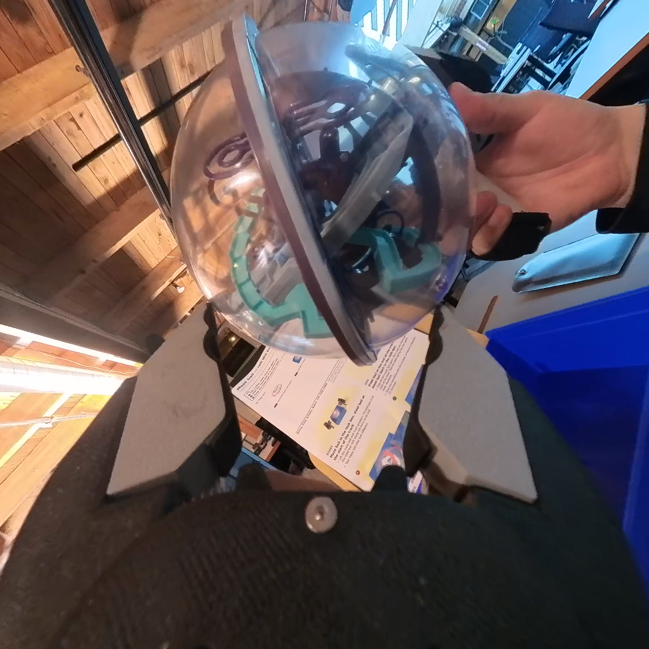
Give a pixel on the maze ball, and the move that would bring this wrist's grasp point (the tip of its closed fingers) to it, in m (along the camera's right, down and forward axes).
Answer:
[316,196], offset (-0.002, -0.025, -0.067)

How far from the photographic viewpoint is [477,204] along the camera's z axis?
0.175 m

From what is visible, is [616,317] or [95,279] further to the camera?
[95,279]

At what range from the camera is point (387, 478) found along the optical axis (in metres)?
0.058

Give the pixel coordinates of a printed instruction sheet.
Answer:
(337,411)

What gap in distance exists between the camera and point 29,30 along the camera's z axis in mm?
1614

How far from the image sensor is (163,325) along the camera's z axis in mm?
4916

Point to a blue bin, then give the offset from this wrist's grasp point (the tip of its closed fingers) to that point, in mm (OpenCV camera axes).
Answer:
(579,368), offset (354, 77, 226)

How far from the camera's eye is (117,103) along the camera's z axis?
1.820 m

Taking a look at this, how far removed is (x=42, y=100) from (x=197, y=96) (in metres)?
2.633

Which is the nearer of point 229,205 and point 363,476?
point 229,205

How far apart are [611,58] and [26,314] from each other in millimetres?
3694

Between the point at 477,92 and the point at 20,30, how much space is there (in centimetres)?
280.2

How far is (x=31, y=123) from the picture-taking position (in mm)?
1638

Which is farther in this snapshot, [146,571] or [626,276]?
[626,276]

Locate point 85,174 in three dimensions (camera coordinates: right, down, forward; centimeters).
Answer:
(-208.8, -131.0, 237.4)

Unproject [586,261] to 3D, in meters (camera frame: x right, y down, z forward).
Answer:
(0.466, -0.112, 0.484)

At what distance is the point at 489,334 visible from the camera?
0.437 m

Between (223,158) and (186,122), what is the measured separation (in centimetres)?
2.5

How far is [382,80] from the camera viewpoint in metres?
0.094
